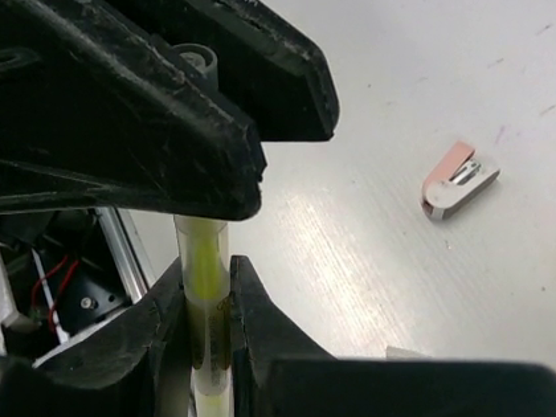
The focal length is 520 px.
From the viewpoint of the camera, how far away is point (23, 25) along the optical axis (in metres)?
0.071

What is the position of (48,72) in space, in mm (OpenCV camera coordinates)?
(-34, -20, 75)

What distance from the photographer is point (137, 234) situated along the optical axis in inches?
19.41

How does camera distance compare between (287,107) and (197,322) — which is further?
(197,322)

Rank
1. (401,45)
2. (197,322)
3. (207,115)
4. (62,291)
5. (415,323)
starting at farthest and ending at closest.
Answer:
(401,45), (62,291), (415,323), (197,322), (207,115)

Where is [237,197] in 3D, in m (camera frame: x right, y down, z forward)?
(-0.006, -0.001, 0.070)

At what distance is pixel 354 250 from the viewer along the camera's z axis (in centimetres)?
45.4

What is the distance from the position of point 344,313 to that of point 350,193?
4.18 inches

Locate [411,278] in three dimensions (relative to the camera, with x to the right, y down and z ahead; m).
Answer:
(0.108, 0.058, 0.438)

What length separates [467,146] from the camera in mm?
449

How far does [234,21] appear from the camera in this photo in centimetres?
7.6

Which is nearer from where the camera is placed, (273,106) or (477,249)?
(273,106)

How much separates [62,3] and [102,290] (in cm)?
43.8

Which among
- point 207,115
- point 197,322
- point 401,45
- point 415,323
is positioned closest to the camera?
point 207,115

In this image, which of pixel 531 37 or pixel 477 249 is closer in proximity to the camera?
pixel 477 249

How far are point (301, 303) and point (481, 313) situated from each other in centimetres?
14.1

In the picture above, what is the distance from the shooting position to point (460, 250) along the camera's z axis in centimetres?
44.0

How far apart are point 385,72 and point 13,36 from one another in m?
0.473

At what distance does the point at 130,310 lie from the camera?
9.8 cm

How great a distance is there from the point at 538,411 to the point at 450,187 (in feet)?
1.382

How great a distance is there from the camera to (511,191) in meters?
0.451

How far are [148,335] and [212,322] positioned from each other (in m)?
0.035

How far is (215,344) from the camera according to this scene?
12.5 cm
